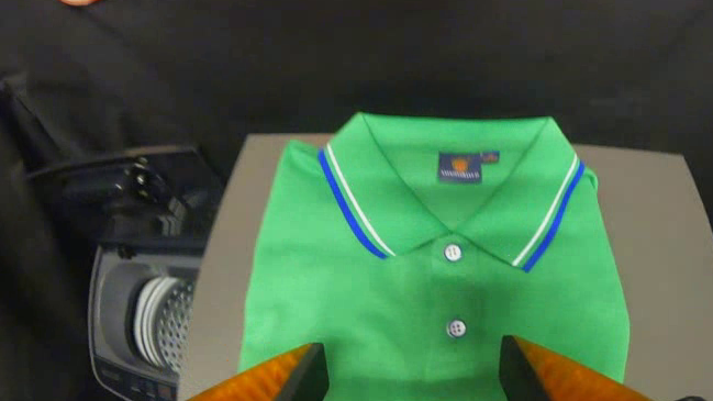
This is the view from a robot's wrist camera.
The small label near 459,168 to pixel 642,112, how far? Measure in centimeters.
About 60.6 cm, straight-line.
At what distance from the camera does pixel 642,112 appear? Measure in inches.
Around 22.1 in.
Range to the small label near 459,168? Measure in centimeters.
That's 28.8 cm.
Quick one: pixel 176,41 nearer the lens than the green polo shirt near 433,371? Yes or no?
No.
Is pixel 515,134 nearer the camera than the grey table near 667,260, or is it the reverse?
The grey table near 667,260.
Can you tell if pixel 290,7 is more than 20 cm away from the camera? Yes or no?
Yes.
